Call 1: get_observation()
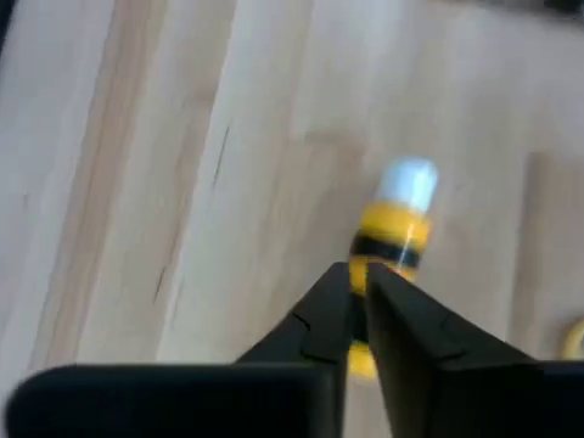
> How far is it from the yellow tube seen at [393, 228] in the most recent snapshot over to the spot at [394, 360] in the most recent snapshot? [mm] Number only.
104
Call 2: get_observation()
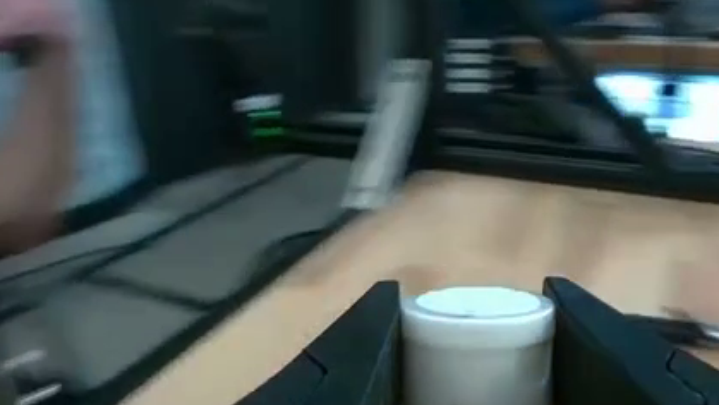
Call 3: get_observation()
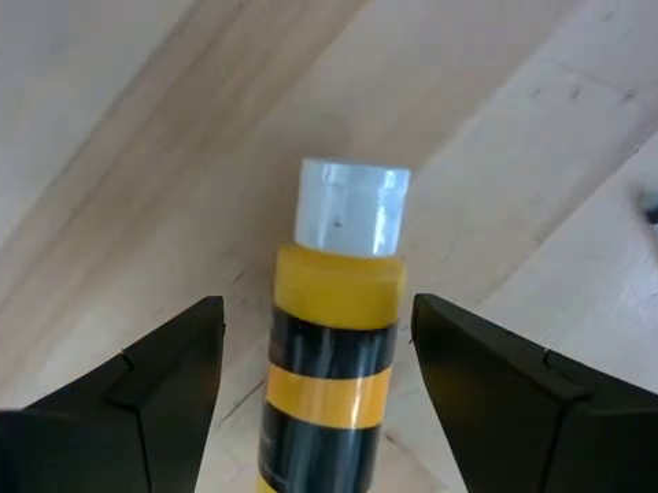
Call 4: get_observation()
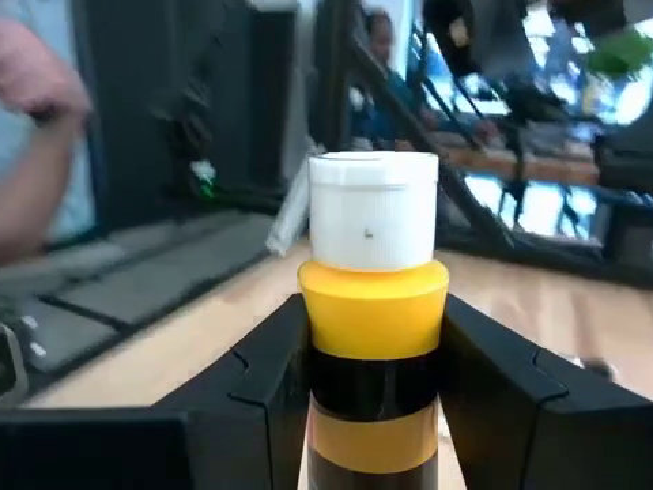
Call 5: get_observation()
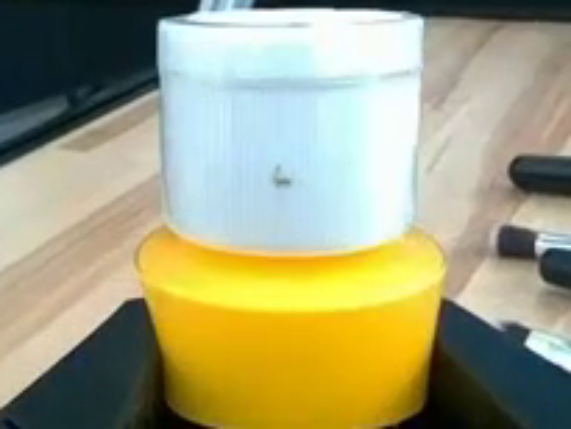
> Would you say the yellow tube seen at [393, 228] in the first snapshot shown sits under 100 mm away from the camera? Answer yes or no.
no
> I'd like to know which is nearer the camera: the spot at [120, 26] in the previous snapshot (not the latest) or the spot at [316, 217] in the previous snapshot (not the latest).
spot at [316, 217] in the previous snapshot (not the latest)
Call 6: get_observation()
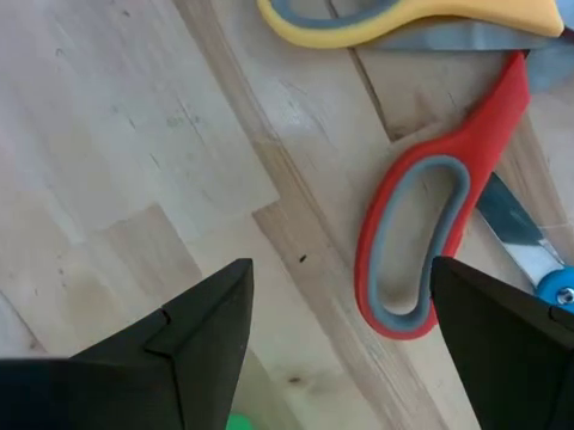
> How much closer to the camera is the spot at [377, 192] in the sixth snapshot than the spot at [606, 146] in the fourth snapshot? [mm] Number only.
326
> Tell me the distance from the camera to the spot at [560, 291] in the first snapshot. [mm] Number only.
190
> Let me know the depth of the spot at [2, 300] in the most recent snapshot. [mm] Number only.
178
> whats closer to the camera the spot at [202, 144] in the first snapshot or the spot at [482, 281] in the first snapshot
spot at [482, 281] in the first snapshot
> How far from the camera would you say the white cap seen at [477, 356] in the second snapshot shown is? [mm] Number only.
82
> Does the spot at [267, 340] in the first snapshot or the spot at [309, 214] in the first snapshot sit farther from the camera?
spot at [309, 214] in the first snapshot
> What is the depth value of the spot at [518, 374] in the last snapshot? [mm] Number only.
67
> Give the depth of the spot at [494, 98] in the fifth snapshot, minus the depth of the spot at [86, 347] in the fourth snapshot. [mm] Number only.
76
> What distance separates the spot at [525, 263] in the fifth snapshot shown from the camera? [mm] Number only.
249
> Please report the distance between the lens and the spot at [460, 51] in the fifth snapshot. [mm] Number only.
452
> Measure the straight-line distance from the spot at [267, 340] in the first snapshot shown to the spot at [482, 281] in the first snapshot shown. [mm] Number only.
166
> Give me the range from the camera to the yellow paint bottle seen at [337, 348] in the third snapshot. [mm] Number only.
102
